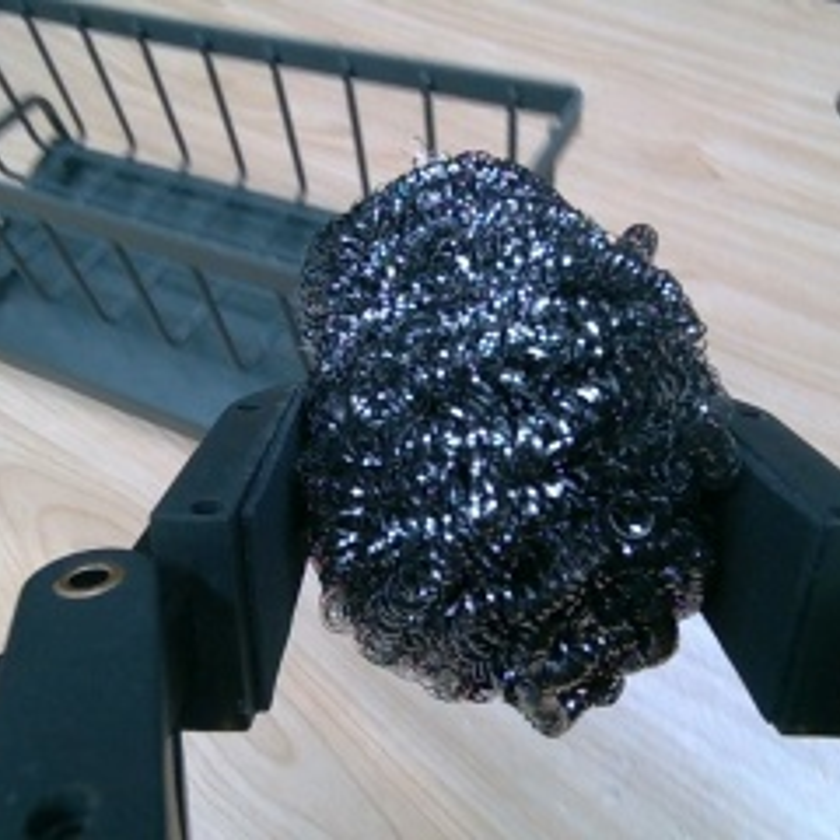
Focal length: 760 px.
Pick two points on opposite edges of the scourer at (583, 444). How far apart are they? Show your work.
Physical size ≈ 4.6 cm
Edge pixels: (306, 444), (733, 444)
Apparent size = 733 − 306 = 427 px
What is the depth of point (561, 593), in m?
0.071
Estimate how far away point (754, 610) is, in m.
0.079
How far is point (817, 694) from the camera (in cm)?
7.5
